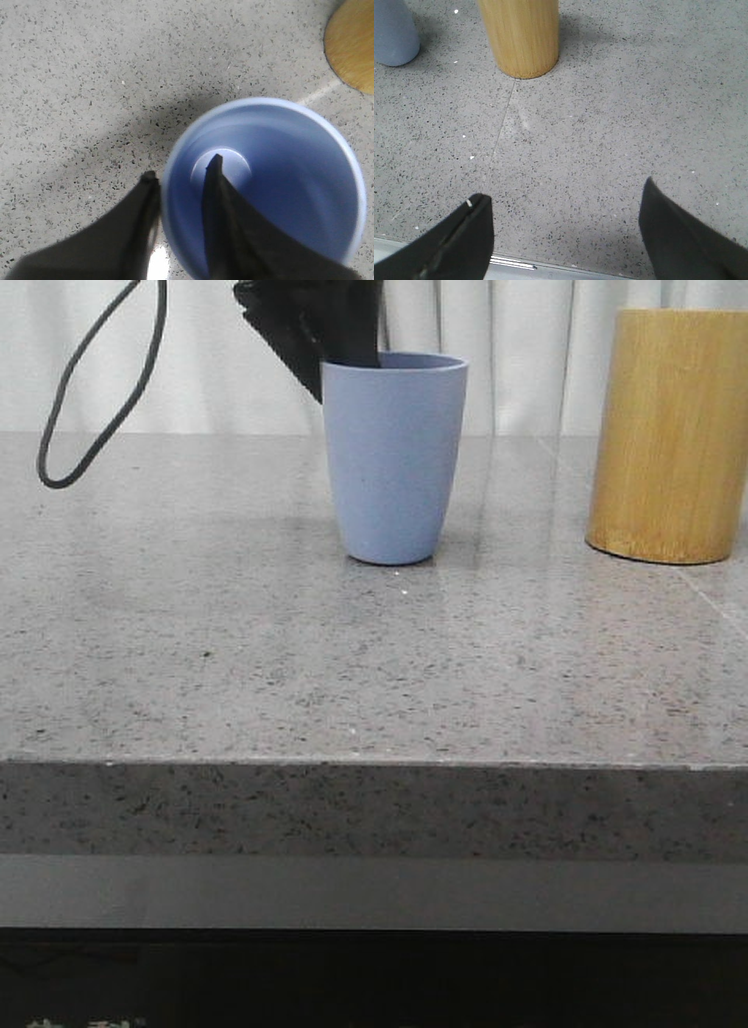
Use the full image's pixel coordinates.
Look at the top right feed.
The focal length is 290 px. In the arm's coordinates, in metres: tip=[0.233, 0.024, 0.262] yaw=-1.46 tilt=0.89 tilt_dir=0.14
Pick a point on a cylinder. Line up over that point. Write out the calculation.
Cylinder: at (522, 35)
Going straight down, the gripper lands at: (573, 260)
Offset right in the image: about -0.042 m
Offset up in the image: about 0.196 m
Image right, in the arm's axes = (cos(yaw), sin(yaw)) = (cos(-1.46), sin(-1.46)) = (0.111, -0.994)
Image up, in the arm's axes = (-sin(yaw), cos(yaw)) = (0.994, 0.111)
Move = offset right * image right + offset up * image up = -0.042 * (0.111, -0.994) + 0.196 * (0.994, 0.111) = (0.190, 0.064) m
New position = tip + move = (0.233, 0.024) + (0.190, 0.064) = (0.423, 0.088) m
Distance to move = sqrt(0.190^2 + 0.064^2) = 0.200 m
Already lined up (within 0.02 m)? 0.200 >= 0.02, so no
